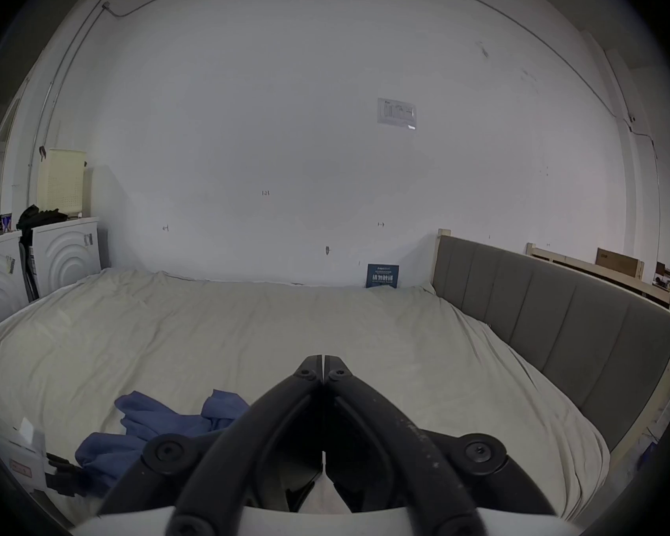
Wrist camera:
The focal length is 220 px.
At which pixel can you see the bedsheet, and how far away, in cm?

(x=359, y=327), 71.8 centimetres

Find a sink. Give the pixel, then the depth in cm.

no sink visible

